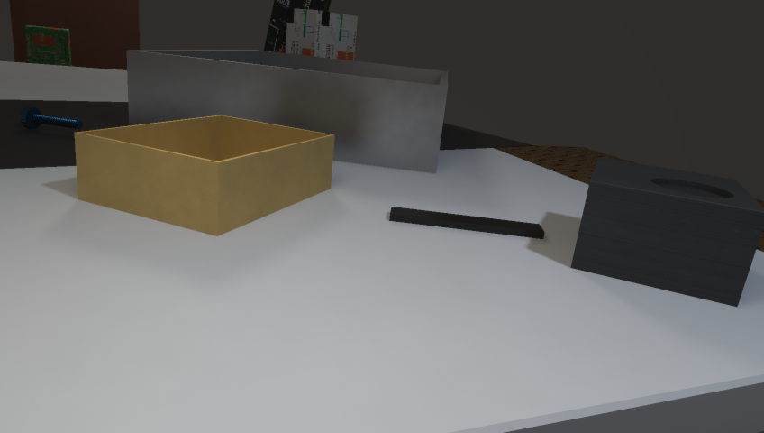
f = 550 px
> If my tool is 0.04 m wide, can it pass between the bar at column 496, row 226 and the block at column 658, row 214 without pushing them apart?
No
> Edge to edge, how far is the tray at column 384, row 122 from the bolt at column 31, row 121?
0.04 m
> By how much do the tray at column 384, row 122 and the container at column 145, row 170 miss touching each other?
0.07 m
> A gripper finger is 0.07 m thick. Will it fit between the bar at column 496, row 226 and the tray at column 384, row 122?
Yes
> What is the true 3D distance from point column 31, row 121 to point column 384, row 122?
0.32 m
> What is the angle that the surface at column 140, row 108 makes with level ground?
90°
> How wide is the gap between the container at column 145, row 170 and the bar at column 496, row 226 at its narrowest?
0.06 m
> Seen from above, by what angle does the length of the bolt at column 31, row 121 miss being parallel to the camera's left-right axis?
12°
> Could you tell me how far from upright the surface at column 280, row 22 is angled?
1°
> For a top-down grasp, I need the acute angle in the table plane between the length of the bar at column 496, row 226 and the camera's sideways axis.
4°
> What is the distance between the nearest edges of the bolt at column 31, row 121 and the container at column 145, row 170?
0.15 m
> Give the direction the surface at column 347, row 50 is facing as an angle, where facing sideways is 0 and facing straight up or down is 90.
0°
